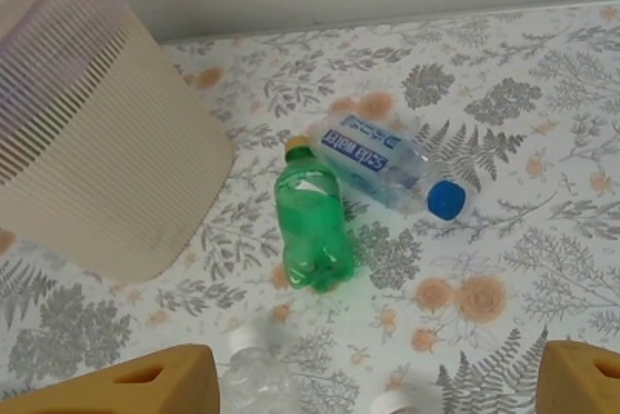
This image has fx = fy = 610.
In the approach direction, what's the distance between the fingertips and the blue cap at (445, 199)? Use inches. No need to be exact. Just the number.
15
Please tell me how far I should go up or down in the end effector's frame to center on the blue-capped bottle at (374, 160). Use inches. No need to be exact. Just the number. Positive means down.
7
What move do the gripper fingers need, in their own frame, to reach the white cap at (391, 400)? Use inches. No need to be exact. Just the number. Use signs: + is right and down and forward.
(0, 11, 9)
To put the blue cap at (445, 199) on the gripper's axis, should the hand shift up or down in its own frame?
down
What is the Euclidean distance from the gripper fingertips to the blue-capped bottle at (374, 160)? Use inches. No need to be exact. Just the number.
18
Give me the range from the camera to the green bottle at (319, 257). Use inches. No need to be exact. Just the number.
20
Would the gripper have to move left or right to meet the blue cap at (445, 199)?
right
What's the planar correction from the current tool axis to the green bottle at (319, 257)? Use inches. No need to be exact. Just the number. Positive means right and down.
(-2, 9)
